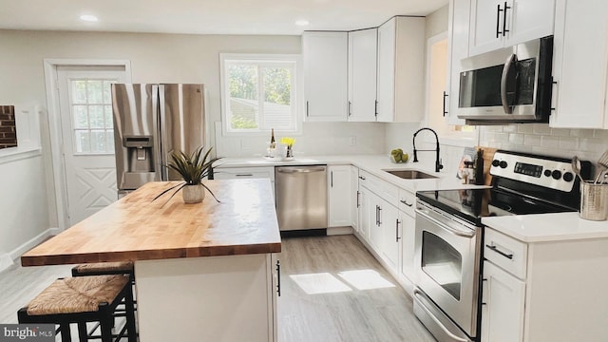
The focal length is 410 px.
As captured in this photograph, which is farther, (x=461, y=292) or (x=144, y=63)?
(x=144, y=63)

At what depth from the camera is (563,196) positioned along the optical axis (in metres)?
2.21

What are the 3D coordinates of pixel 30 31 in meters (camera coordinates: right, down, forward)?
(-3.15, -1.61, 4.72)

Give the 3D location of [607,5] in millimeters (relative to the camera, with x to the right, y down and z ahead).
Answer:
(1297, -708, 1748)

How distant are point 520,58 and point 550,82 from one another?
0.22m

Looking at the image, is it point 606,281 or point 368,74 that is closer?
point 606,281

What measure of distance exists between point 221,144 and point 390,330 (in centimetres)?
320

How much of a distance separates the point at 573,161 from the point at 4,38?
5644mm

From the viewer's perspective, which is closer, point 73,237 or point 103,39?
point 73,237

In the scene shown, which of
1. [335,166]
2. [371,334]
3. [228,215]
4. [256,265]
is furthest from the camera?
[335,166]

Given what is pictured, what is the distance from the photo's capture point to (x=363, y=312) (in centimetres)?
296

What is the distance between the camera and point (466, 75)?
2.74 metres

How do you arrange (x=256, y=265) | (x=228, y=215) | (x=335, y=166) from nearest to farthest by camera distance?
1. (x=256, y=265)
2. (x=228, y=215)
3. (x=335, y=166)

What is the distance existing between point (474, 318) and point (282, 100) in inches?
147

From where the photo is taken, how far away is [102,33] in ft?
15.8

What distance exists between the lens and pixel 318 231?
4879mm

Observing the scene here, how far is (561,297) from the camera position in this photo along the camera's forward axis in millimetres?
1833

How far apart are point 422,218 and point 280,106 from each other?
3.02m

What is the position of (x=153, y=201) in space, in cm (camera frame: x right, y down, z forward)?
(-94, 19, 254)

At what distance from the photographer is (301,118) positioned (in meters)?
5.23

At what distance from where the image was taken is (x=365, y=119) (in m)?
4.78

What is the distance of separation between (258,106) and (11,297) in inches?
126

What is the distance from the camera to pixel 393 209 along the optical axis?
11.1 ft
